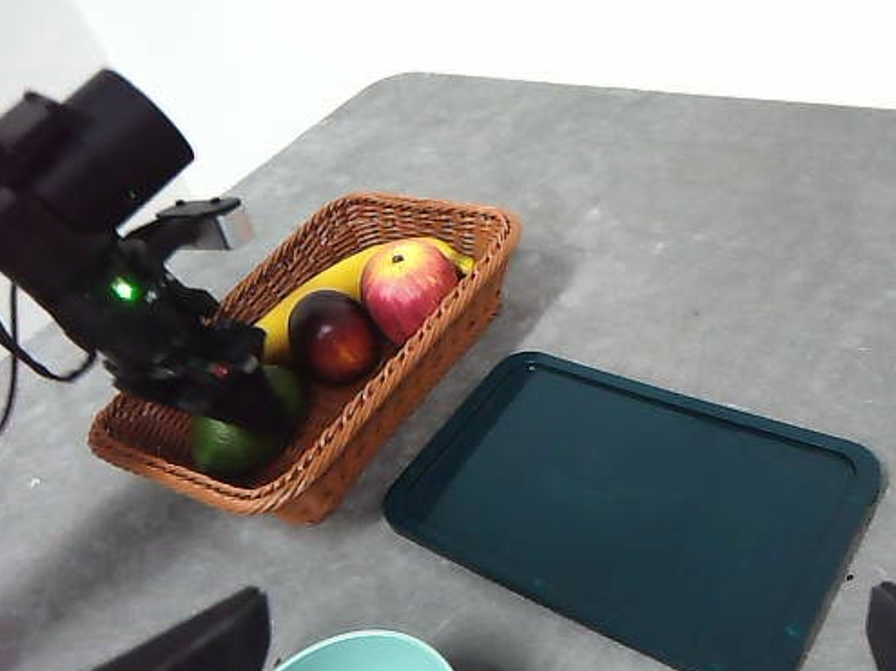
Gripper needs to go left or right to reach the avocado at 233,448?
left
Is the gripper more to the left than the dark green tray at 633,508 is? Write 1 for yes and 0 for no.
1
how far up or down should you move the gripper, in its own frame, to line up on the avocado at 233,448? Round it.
down by 14 centimetres
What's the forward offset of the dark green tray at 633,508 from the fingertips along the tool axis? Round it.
32 centimetres
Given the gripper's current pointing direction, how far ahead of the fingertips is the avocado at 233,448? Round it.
37 centimetres
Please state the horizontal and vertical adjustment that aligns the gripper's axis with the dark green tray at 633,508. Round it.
right by 4 centimetres / down by 15 centimetres
